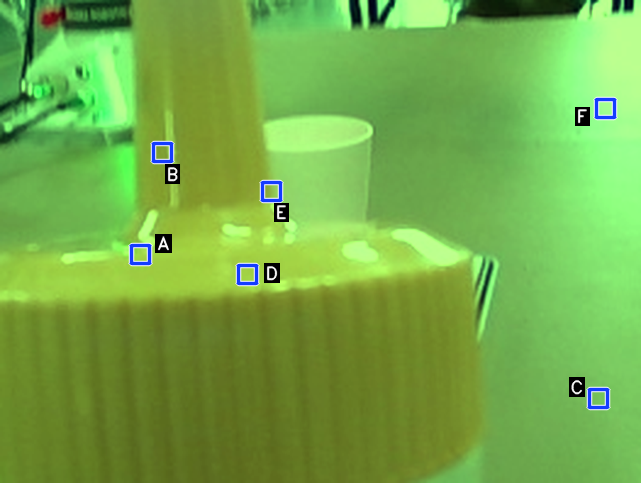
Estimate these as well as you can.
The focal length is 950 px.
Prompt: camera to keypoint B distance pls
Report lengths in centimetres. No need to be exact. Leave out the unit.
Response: 9

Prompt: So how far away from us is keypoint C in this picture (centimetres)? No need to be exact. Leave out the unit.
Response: 49

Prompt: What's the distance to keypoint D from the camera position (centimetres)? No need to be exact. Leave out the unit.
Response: 8

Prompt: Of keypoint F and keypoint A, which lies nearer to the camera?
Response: keypoint A

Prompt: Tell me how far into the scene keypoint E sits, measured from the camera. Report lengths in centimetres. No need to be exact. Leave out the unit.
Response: 10

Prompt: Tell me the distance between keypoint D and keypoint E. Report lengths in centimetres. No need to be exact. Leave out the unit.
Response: 2

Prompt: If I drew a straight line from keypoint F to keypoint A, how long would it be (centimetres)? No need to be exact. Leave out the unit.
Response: 106

